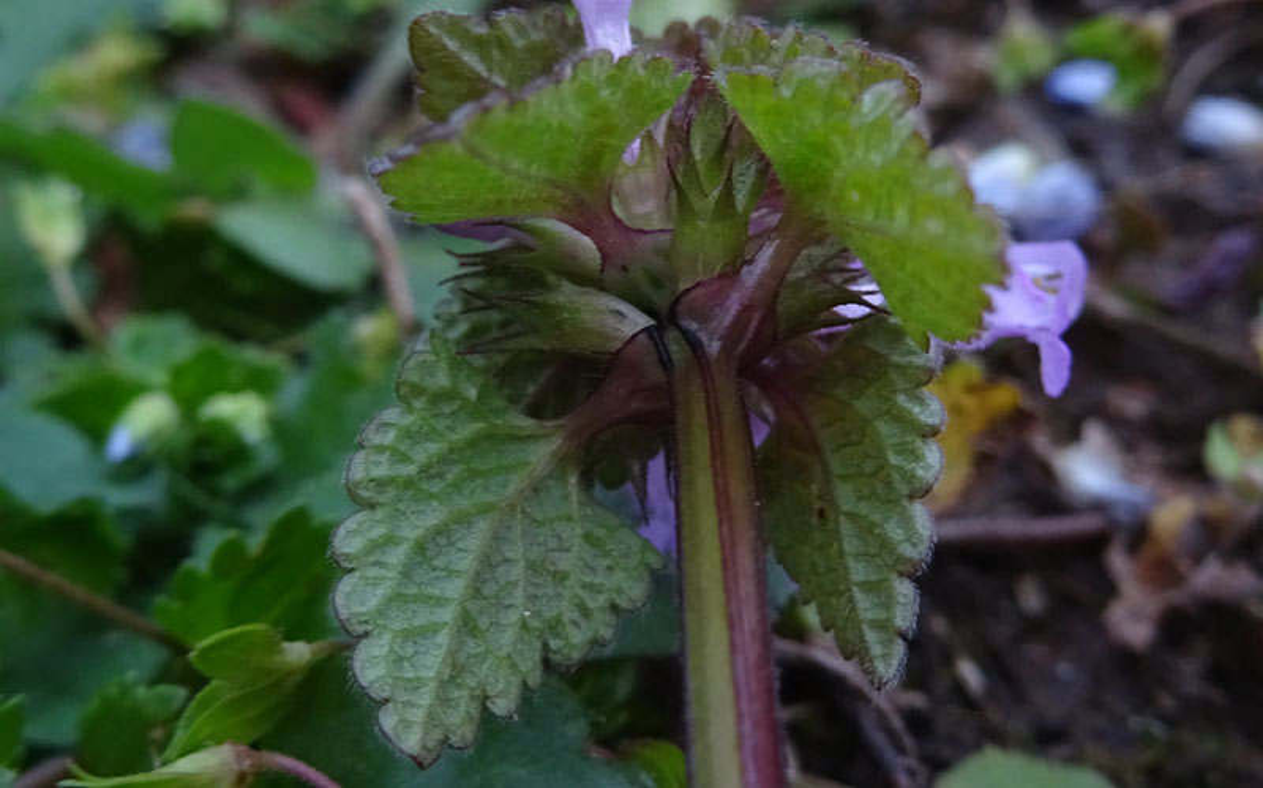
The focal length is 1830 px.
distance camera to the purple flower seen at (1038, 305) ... 91 millimetres
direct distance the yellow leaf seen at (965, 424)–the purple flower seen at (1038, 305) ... 31 millimetres
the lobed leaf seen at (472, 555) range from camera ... 84 millimetres
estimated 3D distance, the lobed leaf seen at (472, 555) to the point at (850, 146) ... 25 millimetres
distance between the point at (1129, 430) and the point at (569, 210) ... 68 millimetres
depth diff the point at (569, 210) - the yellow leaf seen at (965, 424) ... -38 millimetres
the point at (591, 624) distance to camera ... 85 millimetres
